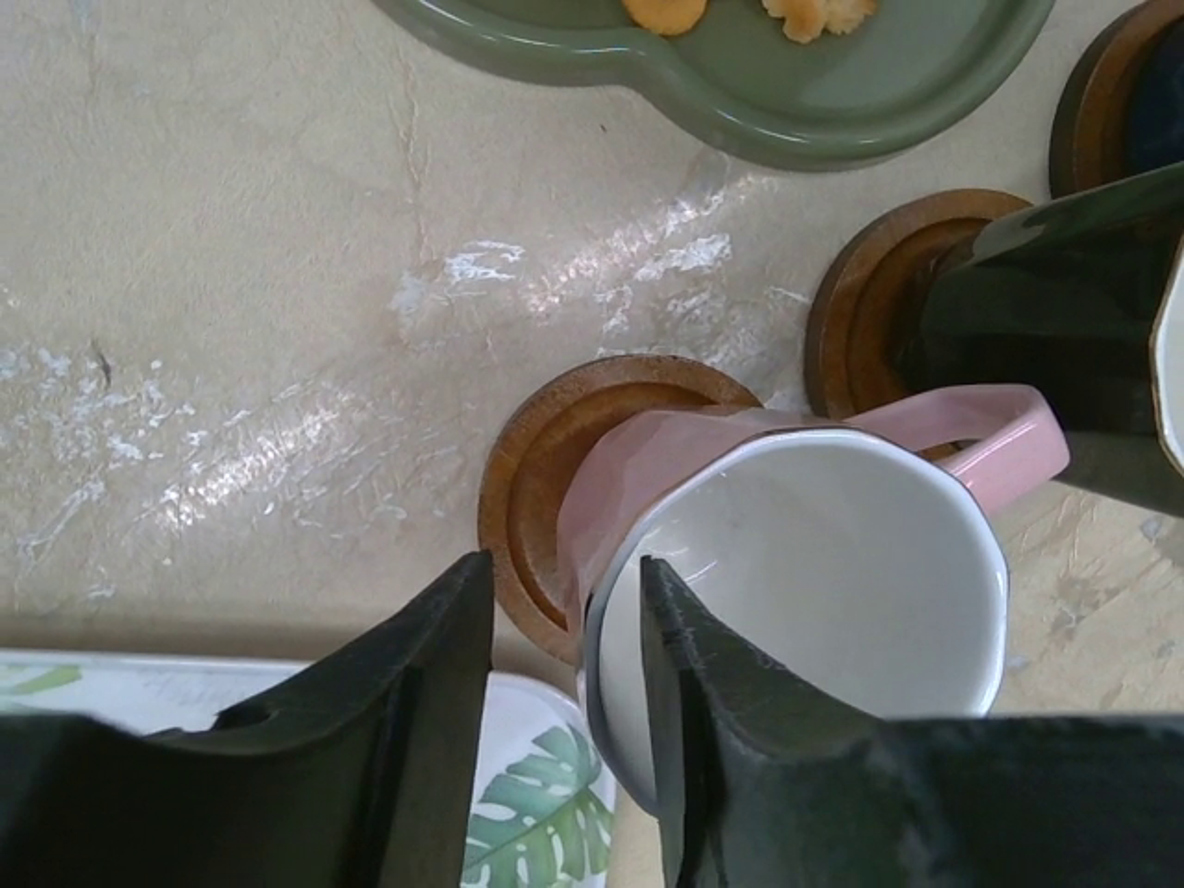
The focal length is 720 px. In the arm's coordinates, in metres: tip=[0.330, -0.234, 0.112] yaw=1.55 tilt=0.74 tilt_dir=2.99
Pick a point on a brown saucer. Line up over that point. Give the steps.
Brown saucer: at (544, 443)
Spot straight below the gripper: (542, 495)
Gap right in the image ≈ 0.001 m
Gap up in the image ≈ 0.017 m
Image right, in the arm's axes = (cos(yaw), sin(yaw)) = (cos(1.55), sin(1.55)) = (0.021, 1.000)
Image up, in the arm's axes = (-sin(yaw), cos(yaw)) = (-1.000, 0.021)
Move = gap right × image right + gap up × image up = 0.001 × (0.021, 1.000) + 0.017 × (-1.000, 0.021) = (-0.017, 0.001) m
Goal = tip + move = (0.330, -0.234) + (-0.017, 0.001) = (0.313, -0.233) m
Length of the move = √((-0.017)² + 0.001²) = 0.017 m
Lined up already (within 0.02 m)? 0.017 < 0.02, so yes
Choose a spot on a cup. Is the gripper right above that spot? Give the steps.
Cup: at (844, 550)
Spot straight below the gripper: (542, 495)
Gap right in the image ≈ 0.065 m
Gap up in the image ≈ 0.000 m
Image right, in the arm's axes = (cos(yaw), sin(yaw)) = (cos(1.55), sin(1.55)) = (0.021, 1.000)
Image up, in the arm's axes = (-sin(yaw), cos(yaw)) = (-1.000, 0.021)
Move = gap right × image right + gap up × image up = 0.065 × (0.021, 1.000) + 0.000 × (-1.000, 0.021) = (0.001, 0.065) m
Goal = tip + move = (0.330, -0.234) + (0.001, 0.065) = (0.331, -0.169) m
Length of the move = √(0.001² + 0.065²) = 0.065 m
Lined up (within 0.02 m)? 0.065 ≥ 0.02, so no
